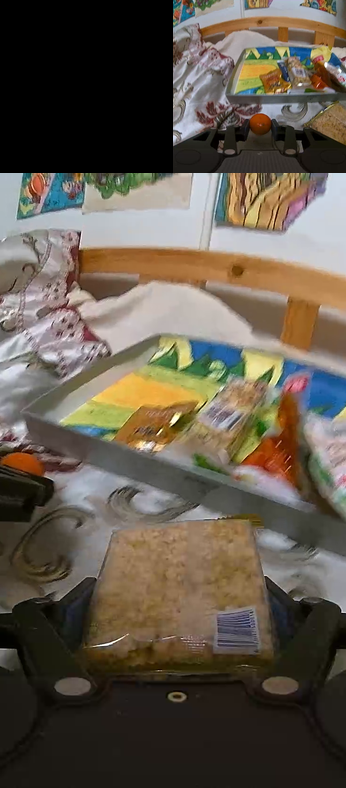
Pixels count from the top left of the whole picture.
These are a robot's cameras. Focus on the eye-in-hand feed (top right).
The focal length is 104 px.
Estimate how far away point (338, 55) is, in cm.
31.9
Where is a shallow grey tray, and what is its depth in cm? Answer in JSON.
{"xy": [287, 97], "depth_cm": 20.7}
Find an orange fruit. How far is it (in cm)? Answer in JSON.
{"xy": [260, 125], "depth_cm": 13.6}
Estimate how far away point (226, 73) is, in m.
0.296
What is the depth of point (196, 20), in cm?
40.5
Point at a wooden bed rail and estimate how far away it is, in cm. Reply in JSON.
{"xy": [273, 22], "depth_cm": 37.7}
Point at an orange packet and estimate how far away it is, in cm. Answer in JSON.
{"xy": [318, 81], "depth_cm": 21.2}
